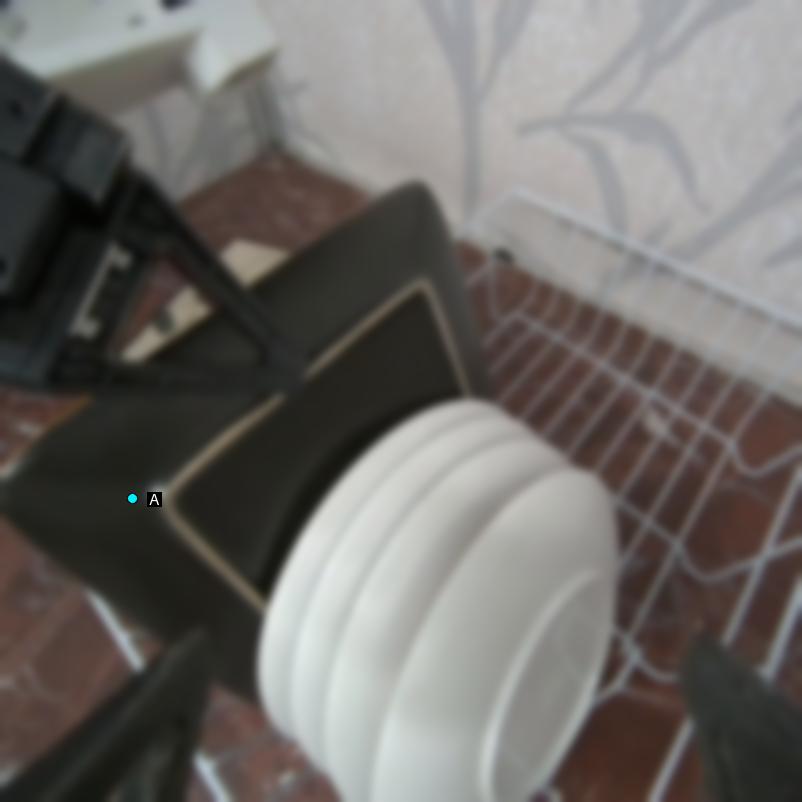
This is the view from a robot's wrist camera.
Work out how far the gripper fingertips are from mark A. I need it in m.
0.121 meters.

